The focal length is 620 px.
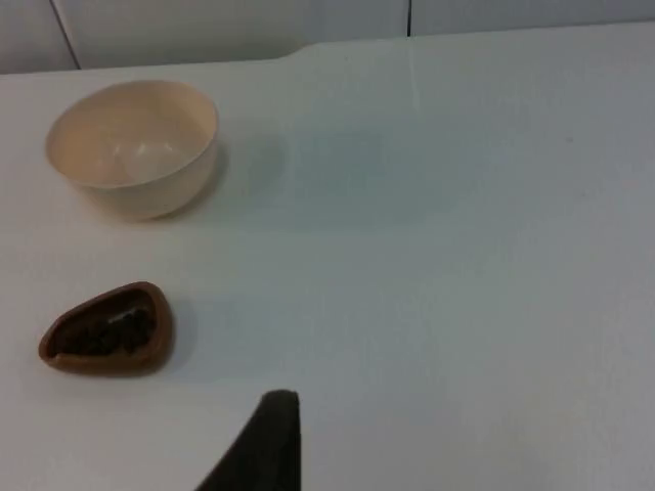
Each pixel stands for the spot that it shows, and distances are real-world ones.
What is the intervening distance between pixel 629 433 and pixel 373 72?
0.455 metres

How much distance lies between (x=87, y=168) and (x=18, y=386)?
0.687 ft

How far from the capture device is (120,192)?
497 millimetres

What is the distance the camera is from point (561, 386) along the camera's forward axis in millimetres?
429

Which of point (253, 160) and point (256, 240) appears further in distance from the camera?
point (253, 160)

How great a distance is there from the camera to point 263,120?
64.9 centimetres

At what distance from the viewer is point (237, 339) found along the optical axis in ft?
1.549

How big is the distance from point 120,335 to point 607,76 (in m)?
0.547

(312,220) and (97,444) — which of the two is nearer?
(97,444)

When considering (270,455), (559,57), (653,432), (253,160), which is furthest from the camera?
(559,57)

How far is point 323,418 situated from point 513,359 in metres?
0.141

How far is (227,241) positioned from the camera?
53.9cm

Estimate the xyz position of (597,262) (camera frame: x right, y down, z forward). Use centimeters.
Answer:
(21.4, -0.1, 49.7)

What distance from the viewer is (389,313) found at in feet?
1.569

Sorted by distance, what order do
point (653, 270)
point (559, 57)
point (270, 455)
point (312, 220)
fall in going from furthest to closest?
point (559, 57) > point (312, 220) > point (653, 270) > point (270, 455)

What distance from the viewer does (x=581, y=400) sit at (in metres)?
0.421

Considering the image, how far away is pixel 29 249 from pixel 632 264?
0.502 metres

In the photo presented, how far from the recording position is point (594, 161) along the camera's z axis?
0.575 m

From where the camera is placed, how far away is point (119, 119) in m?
0.587

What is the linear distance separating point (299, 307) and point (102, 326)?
0.488 ft

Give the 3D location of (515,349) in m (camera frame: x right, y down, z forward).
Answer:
(0.136, 0.062, 0.451)

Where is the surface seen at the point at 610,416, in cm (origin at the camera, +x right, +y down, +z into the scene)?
(18.6, 10.1, 41.2)

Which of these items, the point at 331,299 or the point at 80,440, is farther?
the point at 331,299
